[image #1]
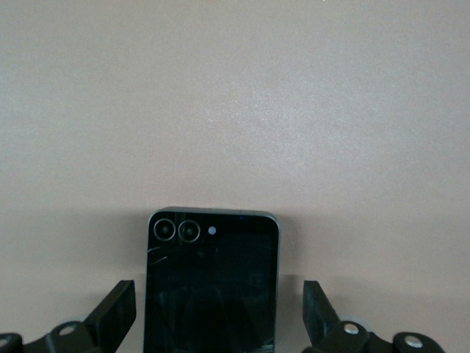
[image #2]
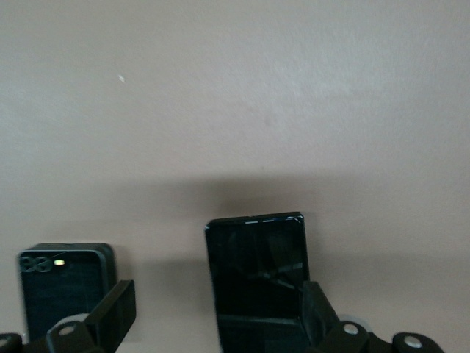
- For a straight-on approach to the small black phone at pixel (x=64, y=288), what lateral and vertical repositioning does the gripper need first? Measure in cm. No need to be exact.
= left: 12, then down: 3
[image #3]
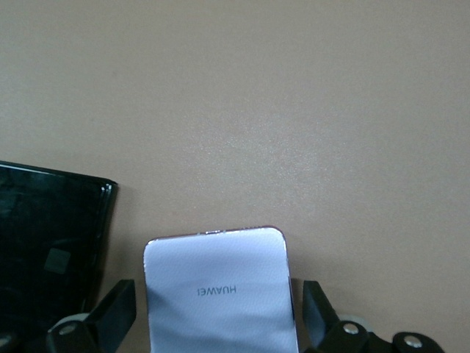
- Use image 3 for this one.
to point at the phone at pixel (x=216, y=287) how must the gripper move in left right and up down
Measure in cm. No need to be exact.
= left: 0, then up: 1
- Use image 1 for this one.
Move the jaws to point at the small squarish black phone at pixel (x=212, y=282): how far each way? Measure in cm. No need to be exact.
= left: 0, then up: 1
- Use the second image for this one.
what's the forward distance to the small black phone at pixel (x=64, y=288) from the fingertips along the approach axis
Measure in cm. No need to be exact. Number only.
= 5
